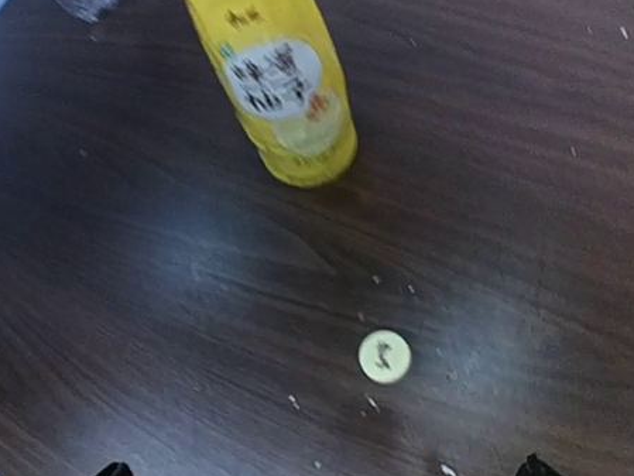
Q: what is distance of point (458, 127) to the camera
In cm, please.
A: Looks like 31.7cm.
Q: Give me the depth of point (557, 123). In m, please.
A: Point (557, 123) sits about 0.302m away.
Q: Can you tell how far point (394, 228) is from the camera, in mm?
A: 302mm or so.
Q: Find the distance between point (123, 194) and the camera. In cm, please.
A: 36.0cm or so.
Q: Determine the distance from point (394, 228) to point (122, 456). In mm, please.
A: About 242mm, straight-line.
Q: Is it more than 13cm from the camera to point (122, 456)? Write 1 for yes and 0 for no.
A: 1
